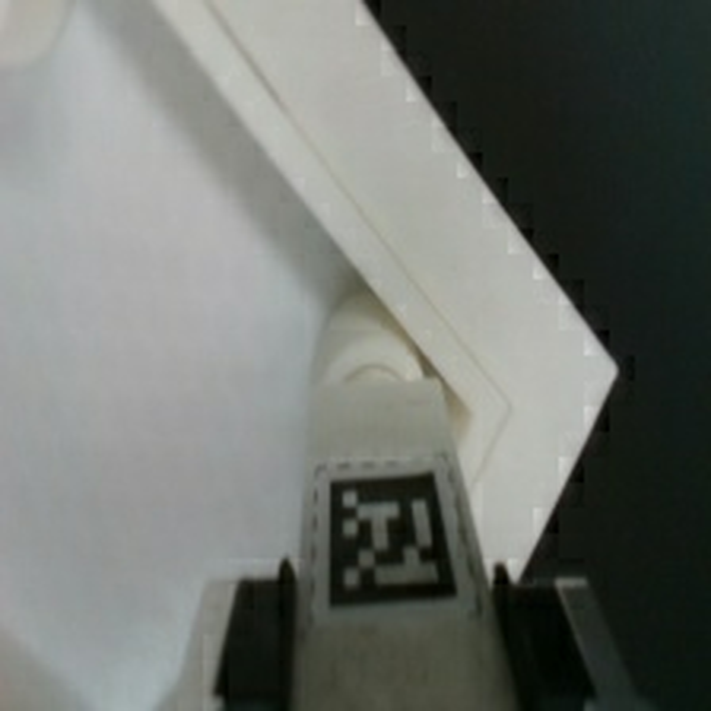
Prompt: i need the depth for the point at x=338, y=328
Response: Roughly 5.5 inches from the viewpoint.

Prompt: Determine the distance from the point at x=192, y=407 to the point at x=195, y=353.
Response: About 0.4 inches, straight-line.

Prompt: Let me check the distance from the point at x=525, y=420 to the point at x=338, y=328.
Response: About 2.0 inches.

Prompt: How far from the camera would you say the point at x=131, y=249 is?
Response: Roughly 5.6 inches from the viewpoint.

Prompt: Work out how far the point at x=192, y=407 is from the camera's viewpoint.
Response: About 6.0 inches.

Prompt: Please tell me the depth of the point at x=195, y=353 as seen from the camera.
Response: The camera is 5.8 inches from the point at x=195, y=353.

